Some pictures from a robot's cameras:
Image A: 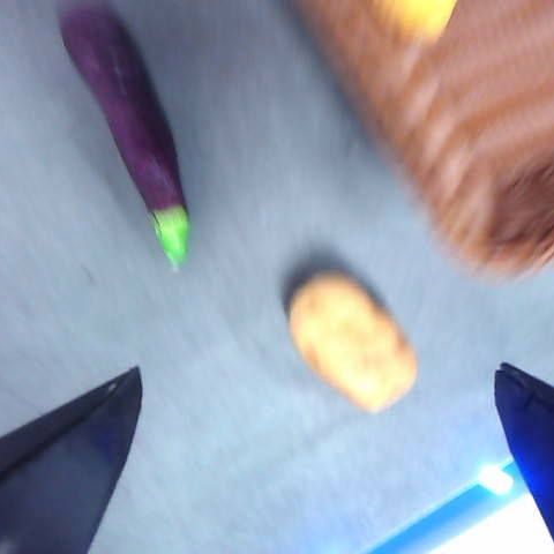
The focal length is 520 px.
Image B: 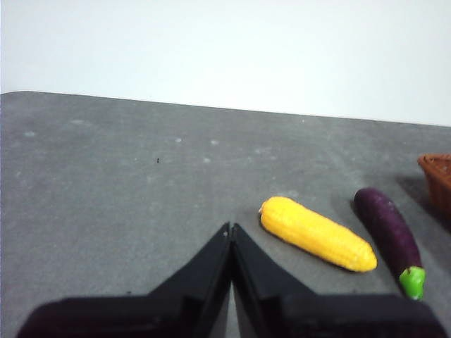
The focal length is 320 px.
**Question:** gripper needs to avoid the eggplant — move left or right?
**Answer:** left

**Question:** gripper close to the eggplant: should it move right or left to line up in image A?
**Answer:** left

